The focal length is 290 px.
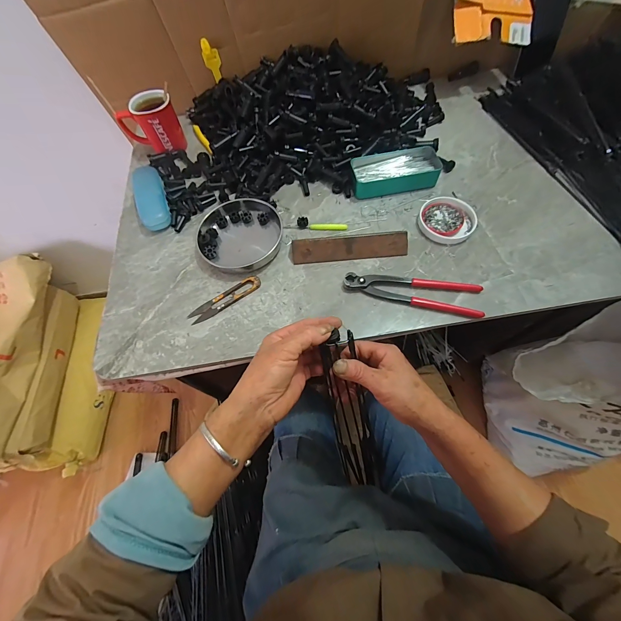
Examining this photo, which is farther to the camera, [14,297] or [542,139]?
[14,297]

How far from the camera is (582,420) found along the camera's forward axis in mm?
838

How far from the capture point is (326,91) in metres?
0.552

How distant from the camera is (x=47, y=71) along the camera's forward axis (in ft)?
3.843

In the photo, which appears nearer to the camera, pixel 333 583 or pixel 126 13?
pixel 333 583

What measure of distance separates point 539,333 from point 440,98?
0.671 meters

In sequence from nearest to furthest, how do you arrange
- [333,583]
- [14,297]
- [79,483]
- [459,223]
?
[333,583]
[459,223]
[14,297]
[79,483]

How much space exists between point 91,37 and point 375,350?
79.9cm

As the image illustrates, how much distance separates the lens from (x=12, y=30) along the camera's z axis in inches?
41.99

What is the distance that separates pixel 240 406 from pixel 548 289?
1.552ft

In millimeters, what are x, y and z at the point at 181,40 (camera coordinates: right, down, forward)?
(-260, -543, 586)

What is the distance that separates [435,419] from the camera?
0.304 meters

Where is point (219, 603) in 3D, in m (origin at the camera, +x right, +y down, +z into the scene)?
(-0.230, 0.743, 0.739)

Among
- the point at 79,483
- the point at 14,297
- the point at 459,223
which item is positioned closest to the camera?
the point at 459,223

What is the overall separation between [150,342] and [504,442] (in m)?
1.163

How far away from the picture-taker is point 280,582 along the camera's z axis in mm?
403

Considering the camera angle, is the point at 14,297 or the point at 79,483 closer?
the point at 14,297

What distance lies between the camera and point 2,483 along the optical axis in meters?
1.033

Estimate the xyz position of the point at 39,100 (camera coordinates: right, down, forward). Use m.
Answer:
(-1.104, -0.857, 1.186)

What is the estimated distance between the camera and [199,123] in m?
0.651

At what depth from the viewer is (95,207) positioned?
4.776ft

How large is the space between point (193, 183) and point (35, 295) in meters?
0.773

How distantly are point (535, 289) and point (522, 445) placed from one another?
829mm
